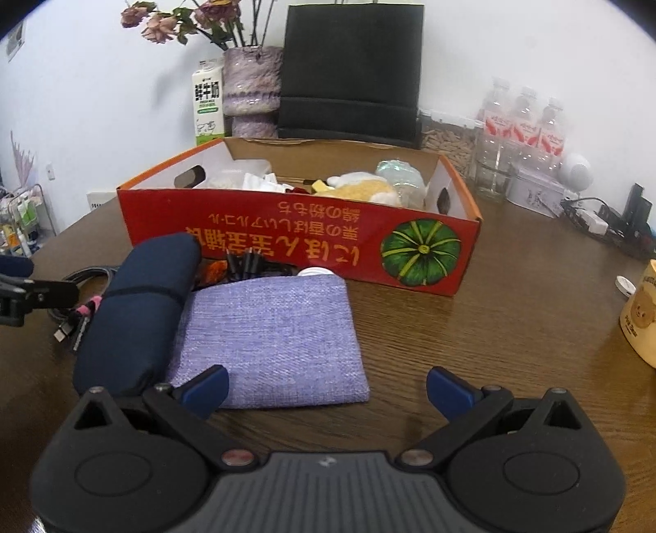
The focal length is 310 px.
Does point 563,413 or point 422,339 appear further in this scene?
point 422,339

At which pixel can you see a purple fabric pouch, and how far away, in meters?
(275,340), 0.190 meters

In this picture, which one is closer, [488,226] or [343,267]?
[343,267]

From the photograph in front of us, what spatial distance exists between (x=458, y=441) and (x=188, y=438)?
2.50 inches

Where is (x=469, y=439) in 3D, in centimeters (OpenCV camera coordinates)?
(3.4, 3.4, 6.2)

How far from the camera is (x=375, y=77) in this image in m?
0.418

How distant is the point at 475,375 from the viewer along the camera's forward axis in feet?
0.592

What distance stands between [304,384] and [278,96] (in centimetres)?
57.7

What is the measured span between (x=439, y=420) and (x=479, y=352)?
67mm

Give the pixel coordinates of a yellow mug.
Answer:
(640,316)

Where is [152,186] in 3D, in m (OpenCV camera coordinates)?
(-0.194, -0.121, 0.279)

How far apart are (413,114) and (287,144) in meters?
0.224

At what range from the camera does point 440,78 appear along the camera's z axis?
0.467m

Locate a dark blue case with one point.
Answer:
(140,312)

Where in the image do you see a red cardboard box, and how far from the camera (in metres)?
(287, 242), 0.237 metres

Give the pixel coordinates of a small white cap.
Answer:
(625, 285)

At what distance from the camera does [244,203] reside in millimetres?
219

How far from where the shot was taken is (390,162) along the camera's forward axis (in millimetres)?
338

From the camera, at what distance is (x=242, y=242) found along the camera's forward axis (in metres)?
0.245

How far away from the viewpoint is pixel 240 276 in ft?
0.750

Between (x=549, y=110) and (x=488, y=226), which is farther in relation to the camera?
(x=549, y=110)

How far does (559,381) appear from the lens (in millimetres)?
172
